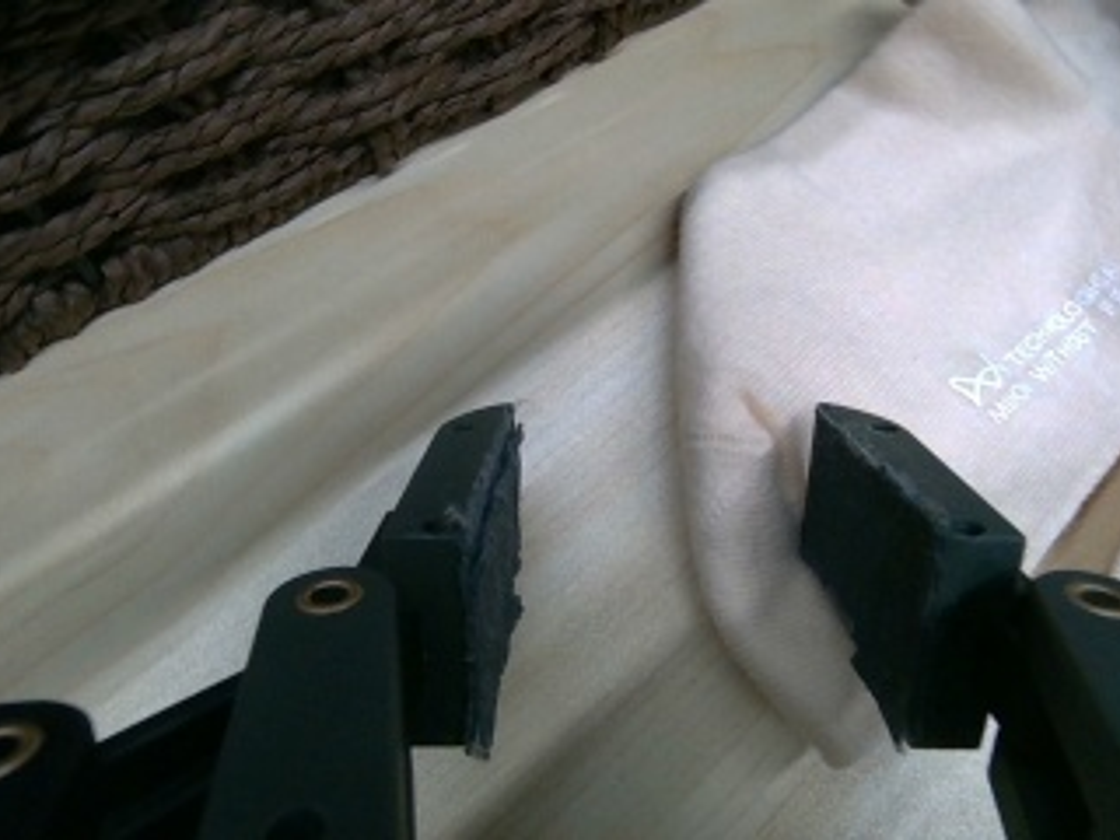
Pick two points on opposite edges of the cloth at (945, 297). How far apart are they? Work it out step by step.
Physical span ≈ 7.7 cm
Opposite edges: (773, 141), (1118, 453)
Span in pixels = √((1118 - 773)² + (453 - 141)²) = 465 px
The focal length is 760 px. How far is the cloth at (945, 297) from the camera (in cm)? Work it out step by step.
Depth = focal length · physical span / span in pixels = 760 · 7.7 / 465 = 12.6 cm
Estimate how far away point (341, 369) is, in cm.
12.3
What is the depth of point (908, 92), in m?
0.148
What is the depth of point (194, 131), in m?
0.110
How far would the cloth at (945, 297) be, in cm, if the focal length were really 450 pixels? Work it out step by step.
Depth = focal length · physical span / span in pixels = 450 · 7.7 / 465 = 7.5 cm
